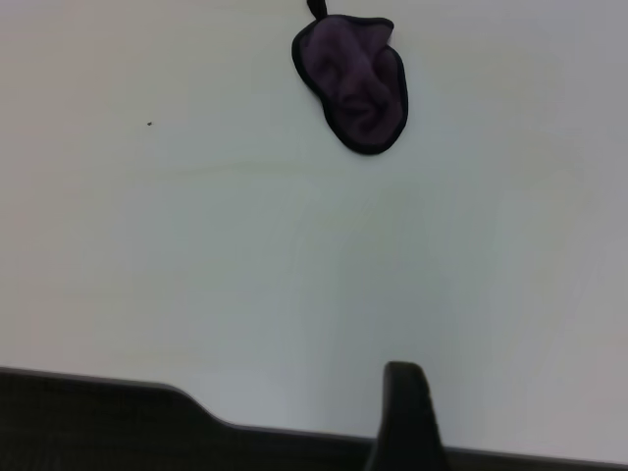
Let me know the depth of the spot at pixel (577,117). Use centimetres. Somewhere near 60.6 cm.
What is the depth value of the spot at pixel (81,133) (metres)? Estimated at 0.564 m.
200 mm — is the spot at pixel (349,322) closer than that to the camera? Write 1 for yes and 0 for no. 0
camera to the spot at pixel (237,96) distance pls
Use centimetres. I'd estimate 59.4 cm.
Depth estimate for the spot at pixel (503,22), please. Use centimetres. Around 66.1 cm.
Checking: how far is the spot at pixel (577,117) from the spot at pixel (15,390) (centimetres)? About 56.7 cm.
